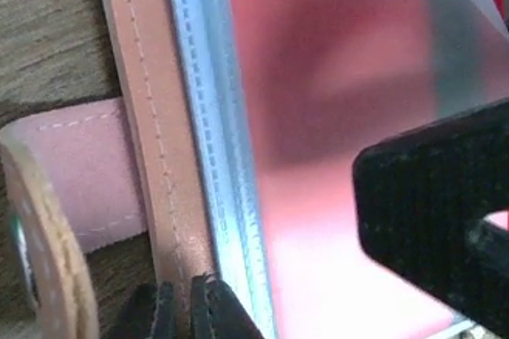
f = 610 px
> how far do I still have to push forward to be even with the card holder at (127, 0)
1.5 cm.
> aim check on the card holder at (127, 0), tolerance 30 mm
No
